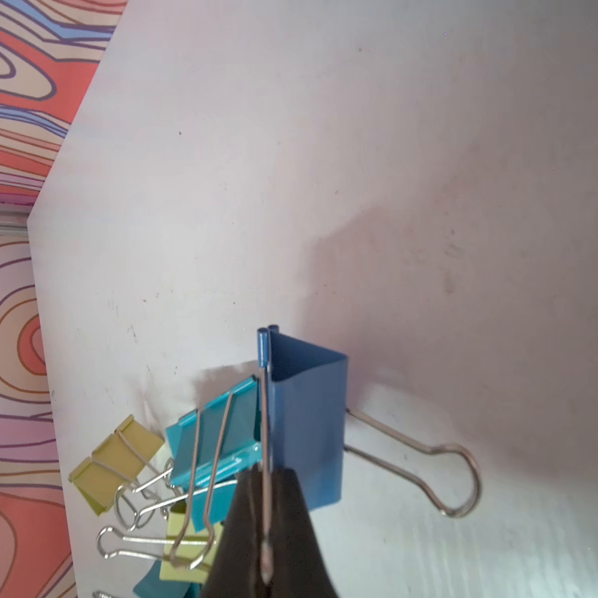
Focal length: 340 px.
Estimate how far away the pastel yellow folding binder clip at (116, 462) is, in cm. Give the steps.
True span ≈ 3.3 cm
Opposite edges: (99, 445), (133, 480)
Span in pixels = √((133 - 99)² + (480 - 445)²) = 49 px
Distance = focal length · true span / span in pixels = 340 · 3.3 / 49 = 22.9 cm
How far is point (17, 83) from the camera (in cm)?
31.1
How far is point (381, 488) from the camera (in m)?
0.124
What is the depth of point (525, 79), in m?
0.088
